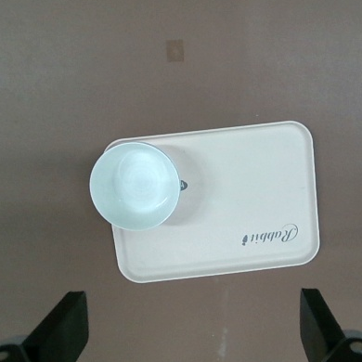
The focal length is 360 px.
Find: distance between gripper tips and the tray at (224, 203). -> I'd put it at 0.373 meters.
